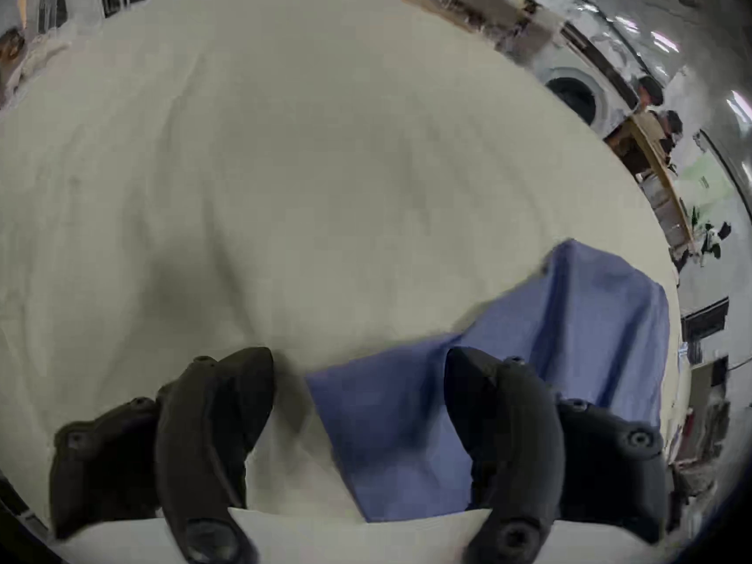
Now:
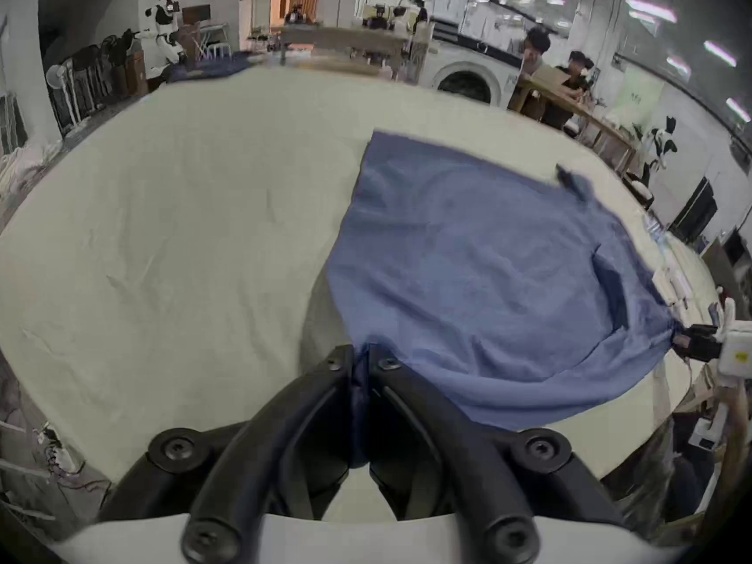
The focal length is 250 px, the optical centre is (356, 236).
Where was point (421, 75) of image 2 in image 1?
[533, 61]
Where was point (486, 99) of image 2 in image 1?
[587, 117]
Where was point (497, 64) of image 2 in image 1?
[612, 92]
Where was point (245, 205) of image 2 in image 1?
[293, 336]
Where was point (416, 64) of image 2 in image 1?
[526, 45]
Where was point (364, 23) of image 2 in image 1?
out of view
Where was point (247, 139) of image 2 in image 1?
[320, 89]
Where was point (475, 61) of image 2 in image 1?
[595, 78]
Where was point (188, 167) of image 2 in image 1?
[172, 134]
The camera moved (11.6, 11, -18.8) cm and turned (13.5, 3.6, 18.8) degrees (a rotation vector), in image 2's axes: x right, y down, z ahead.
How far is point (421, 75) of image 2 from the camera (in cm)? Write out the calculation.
Same point in image 1: (533, 61)
Lens distortion: too large to triangulate
Estimated depth ≈ 118.9 cm
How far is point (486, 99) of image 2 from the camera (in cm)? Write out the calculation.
Same point in image 1: (587, 117)
Lens distortion: too large to triangulate
Estimated depth ≈ 124.4 cm
